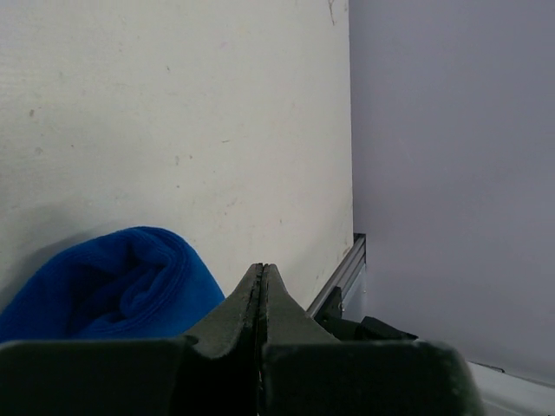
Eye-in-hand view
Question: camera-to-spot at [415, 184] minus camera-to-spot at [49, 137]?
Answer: Roughly 0.514 m

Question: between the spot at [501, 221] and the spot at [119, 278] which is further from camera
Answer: The spot at [501, 221]

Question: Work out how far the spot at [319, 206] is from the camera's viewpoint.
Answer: Roughly 0.529 m

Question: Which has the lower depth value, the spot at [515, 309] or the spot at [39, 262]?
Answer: The spot at [39, 262]

